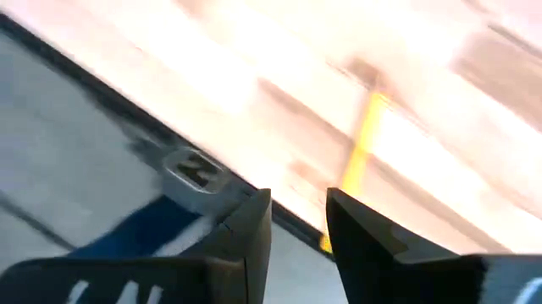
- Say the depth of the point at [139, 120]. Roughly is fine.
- The point at [139, 120] sits about 28 centimeters away.
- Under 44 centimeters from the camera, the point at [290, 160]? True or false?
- true
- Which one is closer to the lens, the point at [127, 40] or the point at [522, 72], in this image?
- The point at [522, 72] is nearer.
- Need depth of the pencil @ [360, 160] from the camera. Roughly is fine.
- That's 25 centimeters.
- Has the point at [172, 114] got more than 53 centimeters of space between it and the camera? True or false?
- false
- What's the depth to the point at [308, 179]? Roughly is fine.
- It's 26 centimeters away.
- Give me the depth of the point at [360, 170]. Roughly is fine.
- 25 centimeters.
